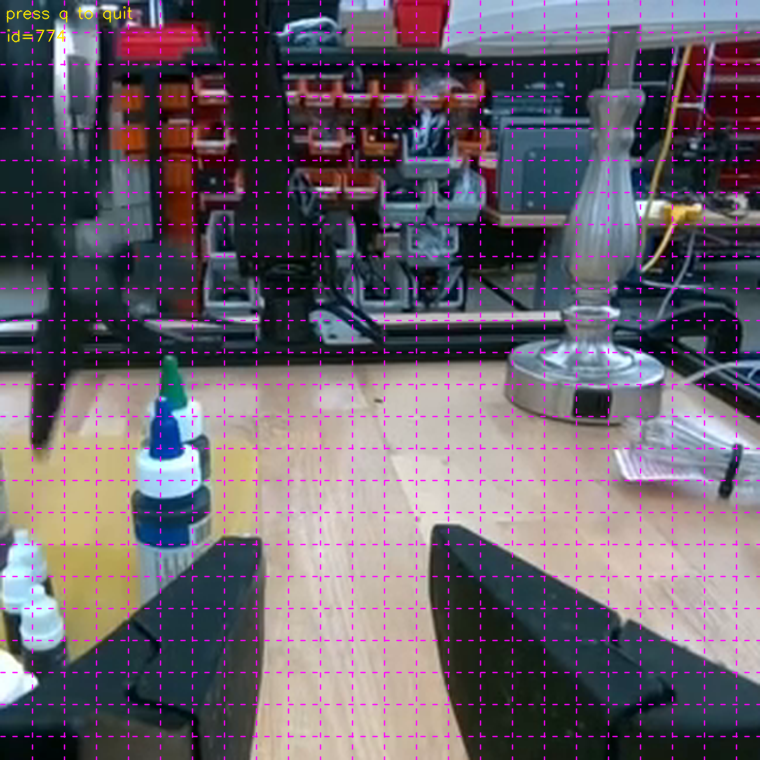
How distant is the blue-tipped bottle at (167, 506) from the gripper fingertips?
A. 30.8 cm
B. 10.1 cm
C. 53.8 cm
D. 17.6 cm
D

